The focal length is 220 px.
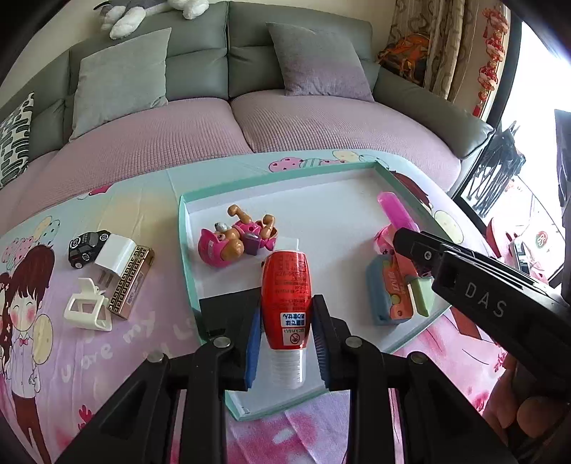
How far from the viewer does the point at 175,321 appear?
0.173 metres

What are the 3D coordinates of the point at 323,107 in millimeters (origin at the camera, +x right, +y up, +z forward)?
(116, 414, 557)

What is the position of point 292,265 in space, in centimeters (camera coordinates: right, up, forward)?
(0.4, -1.0, 11.5)

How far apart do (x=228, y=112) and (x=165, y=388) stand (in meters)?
0.718

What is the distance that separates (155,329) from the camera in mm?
165

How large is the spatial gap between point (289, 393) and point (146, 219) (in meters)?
0.251

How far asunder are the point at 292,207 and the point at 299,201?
16 millimetres

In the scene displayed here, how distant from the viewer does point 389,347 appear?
170mm

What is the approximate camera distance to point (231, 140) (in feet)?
1.375

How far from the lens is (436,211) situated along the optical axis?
290 mm

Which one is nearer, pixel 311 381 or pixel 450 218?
pixel 311 381

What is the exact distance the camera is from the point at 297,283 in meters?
0.111

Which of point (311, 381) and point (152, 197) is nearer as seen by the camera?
point (311, 381)

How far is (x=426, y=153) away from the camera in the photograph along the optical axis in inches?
21.26

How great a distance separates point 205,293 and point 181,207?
9.9cm

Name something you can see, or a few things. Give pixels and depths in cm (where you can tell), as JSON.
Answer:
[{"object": "red bottle", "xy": [283, 296], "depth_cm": 10.8}, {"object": "black toy car", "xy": [87, 246]}, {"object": "gold box", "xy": [131, 281], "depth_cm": 17.6}, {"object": "white charger", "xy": [114, 258], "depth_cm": 17.7}, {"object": "white hair clip", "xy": [89, 310]}, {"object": "pink dog toy", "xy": [239, 237], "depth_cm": 19.9}]

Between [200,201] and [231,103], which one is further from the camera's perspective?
[231,103]

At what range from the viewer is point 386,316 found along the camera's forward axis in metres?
0.170
